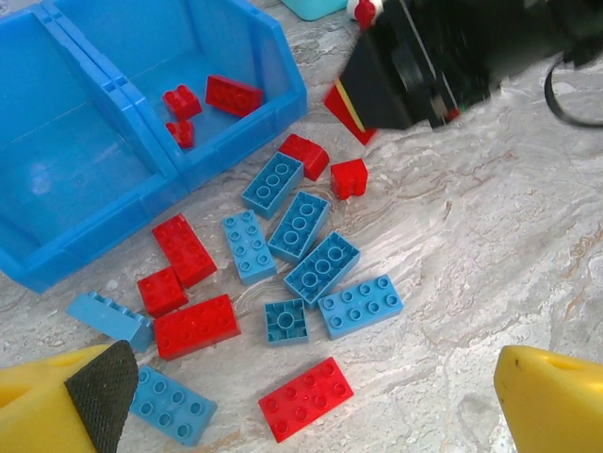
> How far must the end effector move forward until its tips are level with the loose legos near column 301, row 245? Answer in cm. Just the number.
22.3
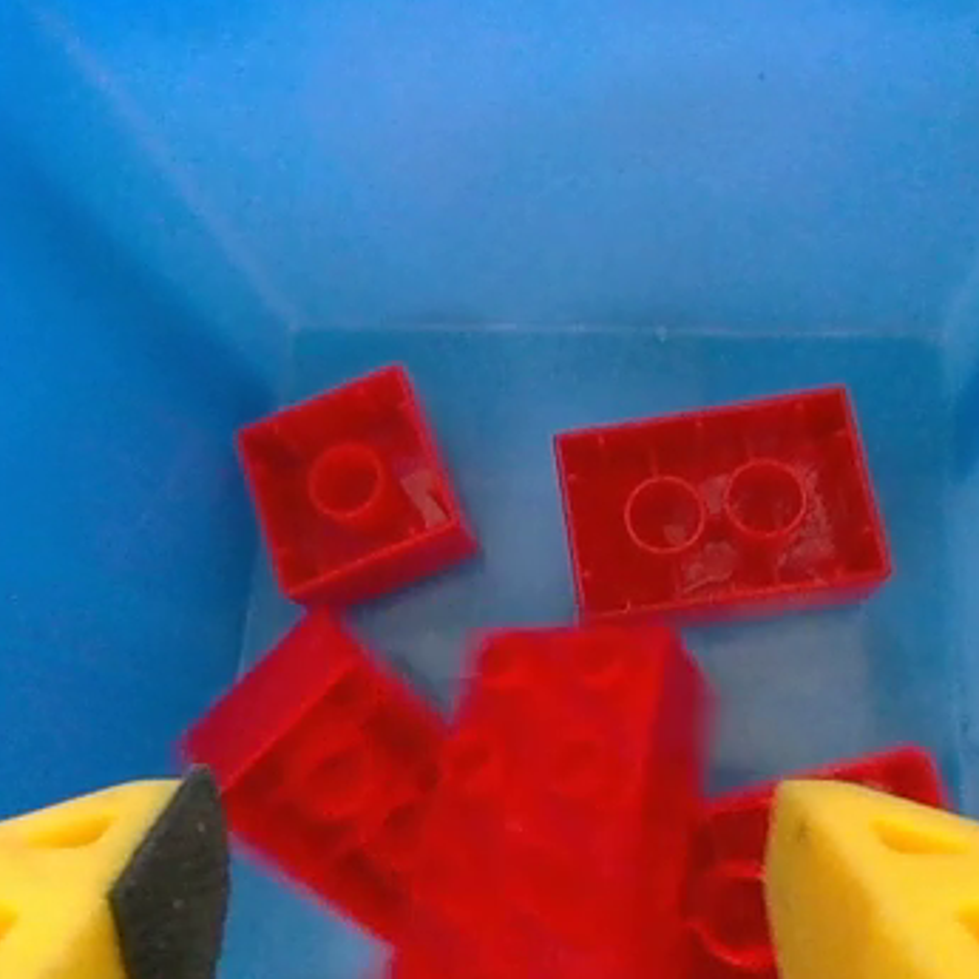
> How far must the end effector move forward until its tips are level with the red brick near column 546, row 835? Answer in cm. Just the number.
4.6
